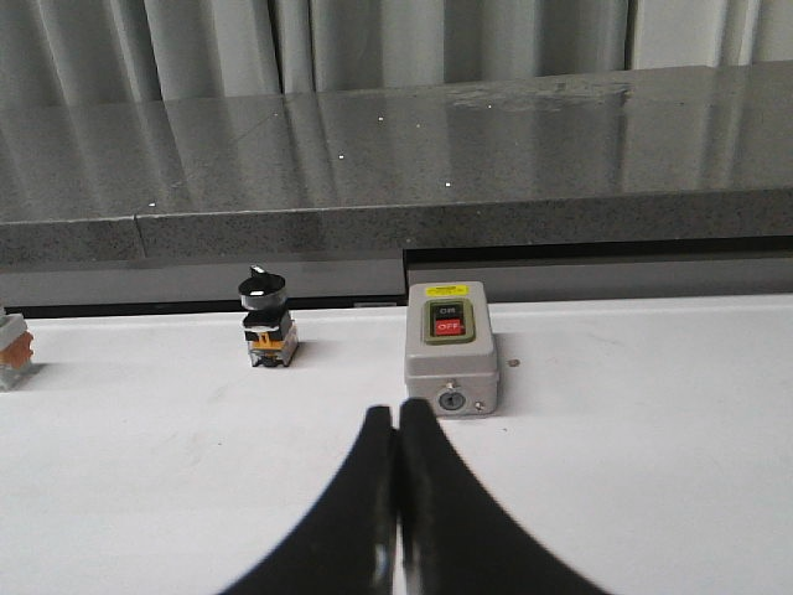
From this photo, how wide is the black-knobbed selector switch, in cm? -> 3.5
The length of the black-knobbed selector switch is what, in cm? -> 7.6
